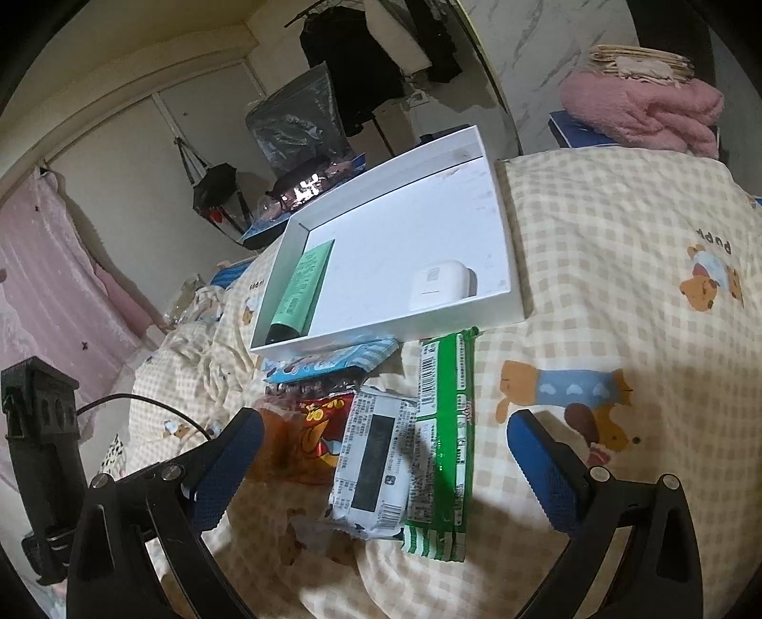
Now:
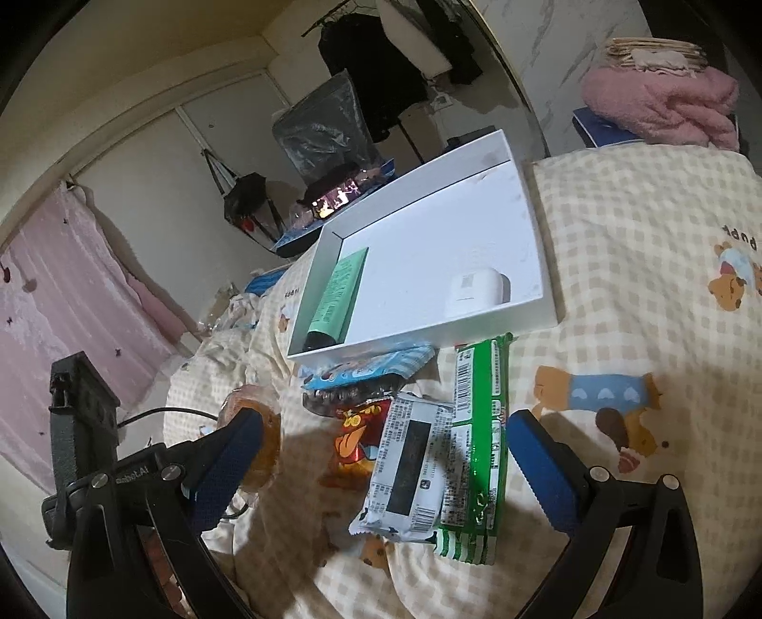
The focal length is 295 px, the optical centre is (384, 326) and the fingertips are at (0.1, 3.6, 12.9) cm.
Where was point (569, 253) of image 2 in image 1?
[538, 249]
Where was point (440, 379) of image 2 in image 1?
[404, 373]
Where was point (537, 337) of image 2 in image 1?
[503, 332]
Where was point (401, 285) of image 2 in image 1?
[366, 278]
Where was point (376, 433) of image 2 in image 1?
[339, 427]
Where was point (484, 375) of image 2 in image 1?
[449, 369]
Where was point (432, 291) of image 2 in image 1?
[397, 284]
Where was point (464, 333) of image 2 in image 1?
[428, 326]
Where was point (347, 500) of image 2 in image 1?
[311, 496]
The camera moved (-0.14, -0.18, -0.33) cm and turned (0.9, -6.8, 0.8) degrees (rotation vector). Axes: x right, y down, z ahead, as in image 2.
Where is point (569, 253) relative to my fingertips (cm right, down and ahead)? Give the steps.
Match in image 1: (538, 249)
Lens distortion: too large to triangulate
Depth ≈ 15.6 cm
Right of the camera ≈ 11.8 cm
Down from the camera ≈ -4.6 cm
From the fingertips = (right, down, depth) − fingertips = (11.8, -4.6, 15.6) − (0.1, 3.6, 12.9) = (11.7, -8.2, 2.7) cm
Would closing now pinch that exact spot? no
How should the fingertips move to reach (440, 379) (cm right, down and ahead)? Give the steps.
Match in image 1: (404, 373)
Lens distortion: small
Corrected for the turn = (404, 373) rotated by (-0.9, 6.8, -0.8) degrees = (440, 378)
Disparity in y = 378 − 379 = -1 px, too small to triangulate
Depth ≈ 20.0 cm
Right of the camera = (x − centre x) × depth / focal length = (440 − 384) × 20.0 / 295 = 3.8 cm
Down from the camera = (y − centre y) × depth / focal length = (379 − 326) × 20.0 / 295 = 3.6 cm
From the fingertips = (right, down, depth) − fingertips = (3.8, 3.6, 20.0) − (0.1, 3.6, 12.9) = (3.7, 0.0, 7.1) cm
Would closing now pinch that exact spot? no
